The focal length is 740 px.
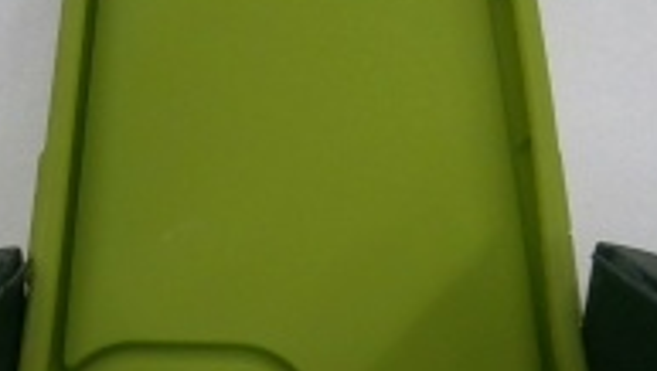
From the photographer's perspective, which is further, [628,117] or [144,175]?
[628,117]

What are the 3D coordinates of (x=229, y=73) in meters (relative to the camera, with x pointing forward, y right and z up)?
(0.109, -0.015, 0.016)

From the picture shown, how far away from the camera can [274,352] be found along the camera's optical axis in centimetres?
9.3

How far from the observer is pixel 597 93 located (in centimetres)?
13.6

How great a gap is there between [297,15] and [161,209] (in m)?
0.040

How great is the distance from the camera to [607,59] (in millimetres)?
139

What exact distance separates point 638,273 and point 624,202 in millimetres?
43

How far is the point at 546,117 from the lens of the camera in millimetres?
110

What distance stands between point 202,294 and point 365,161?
0.100 ft

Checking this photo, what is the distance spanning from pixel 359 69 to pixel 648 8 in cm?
6.3

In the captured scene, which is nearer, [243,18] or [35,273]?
[35,273]

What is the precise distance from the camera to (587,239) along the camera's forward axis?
11.6 cm

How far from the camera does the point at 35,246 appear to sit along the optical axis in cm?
8.7

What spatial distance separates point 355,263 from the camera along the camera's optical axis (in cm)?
10.1

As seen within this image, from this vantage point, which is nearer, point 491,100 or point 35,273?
point 35,273

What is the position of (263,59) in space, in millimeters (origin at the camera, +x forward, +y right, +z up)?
(112, -10, 19)

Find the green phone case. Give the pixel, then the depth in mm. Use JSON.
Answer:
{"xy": [304, 263], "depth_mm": 99}

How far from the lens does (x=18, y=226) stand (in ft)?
0.315
